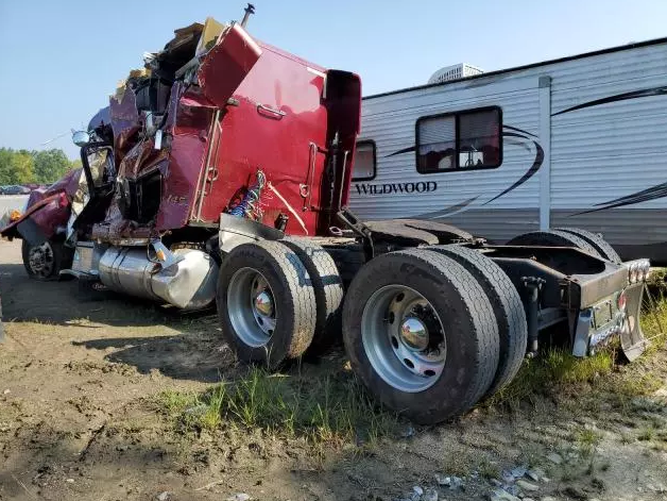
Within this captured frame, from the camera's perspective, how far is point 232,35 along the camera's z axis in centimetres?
547

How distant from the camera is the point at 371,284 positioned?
360cm

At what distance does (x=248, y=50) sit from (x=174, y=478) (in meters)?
4.13

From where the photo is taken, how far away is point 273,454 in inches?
119

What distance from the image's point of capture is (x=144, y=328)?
6163 millimetres

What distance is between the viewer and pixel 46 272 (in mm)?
9025

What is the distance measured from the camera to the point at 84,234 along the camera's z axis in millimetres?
8187

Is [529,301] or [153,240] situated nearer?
[529,301]

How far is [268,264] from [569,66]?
4.71 meters

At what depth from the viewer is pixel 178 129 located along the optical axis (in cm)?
603

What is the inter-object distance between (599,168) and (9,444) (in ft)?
21.1

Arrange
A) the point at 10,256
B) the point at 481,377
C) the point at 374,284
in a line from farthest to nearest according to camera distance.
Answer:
the point at 10,256
the point at 374,284
the point at 481,377

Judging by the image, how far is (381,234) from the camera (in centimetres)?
438

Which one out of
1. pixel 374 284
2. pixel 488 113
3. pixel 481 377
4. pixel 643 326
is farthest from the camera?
pixel 488 113

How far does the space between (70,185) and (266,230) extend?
4.23 meters

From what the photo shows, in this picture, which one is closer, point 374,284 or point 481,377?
point 481,377

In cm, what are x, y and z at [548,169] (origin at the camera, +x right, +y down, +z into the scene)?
(269, -101, 705)

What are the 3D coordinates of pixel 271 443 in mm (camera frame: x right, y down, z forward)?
(-347, 1075, 3152)

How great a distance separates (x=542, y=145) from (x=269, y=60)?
11.5 feet

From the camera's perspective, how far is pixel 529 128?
7144 mm

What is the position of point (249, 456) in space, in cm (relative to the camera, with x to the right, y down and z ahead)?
(-45, 111, 303)

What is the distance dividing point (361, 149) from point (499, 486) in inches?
274

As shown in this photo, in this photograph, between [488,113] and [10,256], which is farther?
[10,256]
